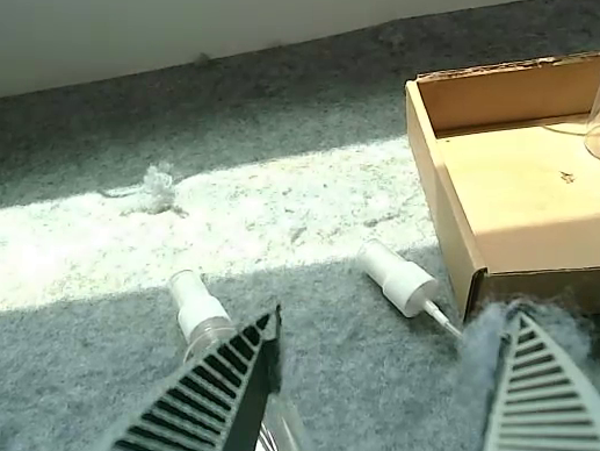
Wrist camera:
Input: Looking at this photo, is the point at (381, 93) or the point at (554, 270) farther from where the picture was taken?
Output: the point at (381, 93)
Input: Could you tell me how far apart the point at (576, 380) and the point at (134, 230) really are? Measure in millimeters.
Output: about 277 millimetres
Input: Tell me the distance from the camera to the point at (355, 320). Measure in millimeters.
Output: about 260 millimetres
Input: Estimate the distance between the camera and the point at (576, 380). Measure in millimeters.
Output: about 95 millimetres
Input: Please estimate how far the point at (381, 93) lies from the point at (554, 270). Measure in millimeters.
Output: about 213 millimetres
